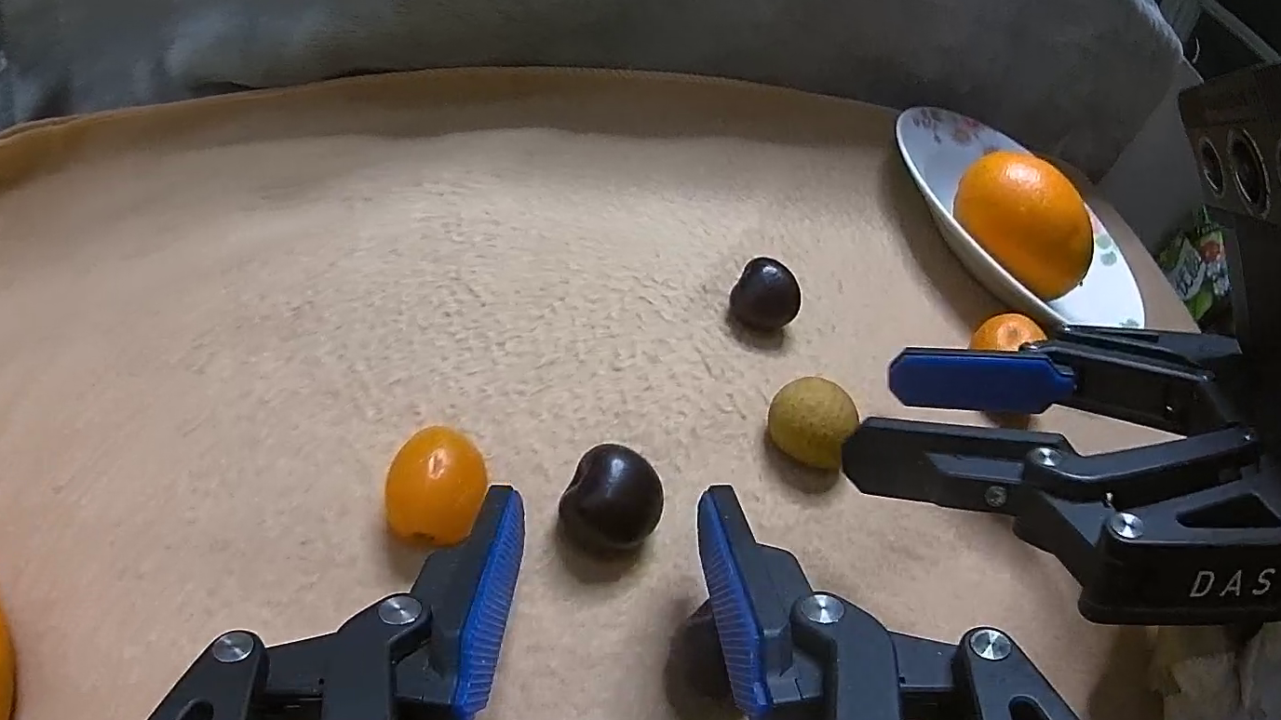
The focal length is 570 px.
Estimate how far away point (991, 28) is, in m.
0.249
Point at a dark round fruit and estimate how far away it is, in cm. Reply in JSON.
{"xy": [614, 498], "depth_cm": 12.5}
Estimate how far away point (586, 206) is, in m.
0.208
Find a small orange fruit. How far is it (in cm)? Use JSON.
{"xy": [438, 476], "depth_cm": 12.1}
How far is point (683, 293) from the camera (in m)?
0.190
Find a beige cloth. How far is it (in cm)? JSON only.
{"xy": [159, 380], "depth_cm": 13.3}
